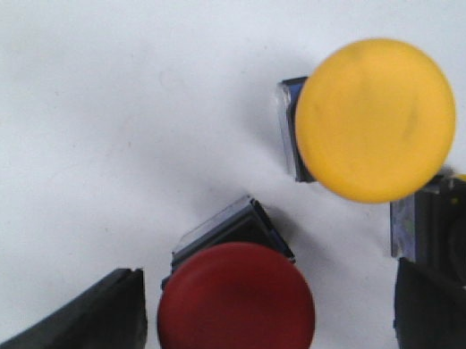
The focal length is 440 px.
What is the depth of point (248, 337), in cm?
10.6
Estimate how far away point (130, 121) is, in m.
0.17
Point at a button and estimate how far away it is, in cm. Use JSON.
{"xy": [236, 311], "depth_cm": 10.5}
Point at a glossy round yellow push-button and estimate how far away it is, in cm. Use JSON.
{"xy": [375, 113], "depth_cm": 10.2}
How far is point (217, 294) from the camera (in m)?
0.10
